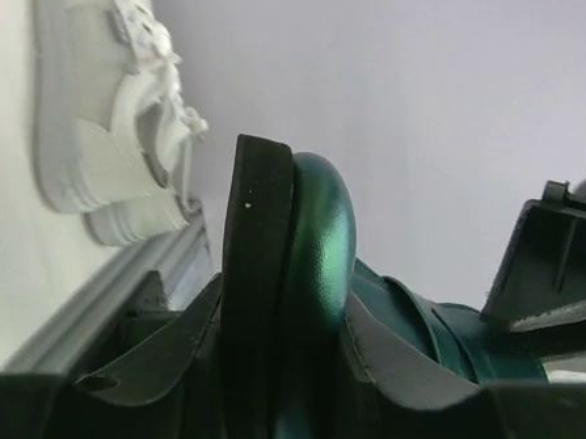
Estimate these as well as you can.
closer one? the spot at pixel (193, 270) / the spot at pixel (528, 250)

spot at pixel (528, 250)

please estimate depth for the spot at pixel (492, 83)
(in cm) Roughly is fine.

67

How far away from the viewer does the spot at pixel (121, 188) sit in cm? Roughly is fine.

38

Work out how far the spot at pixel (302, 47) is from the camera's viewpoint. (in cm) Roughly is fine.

68

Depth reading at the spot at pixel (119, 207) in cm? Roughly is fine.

43

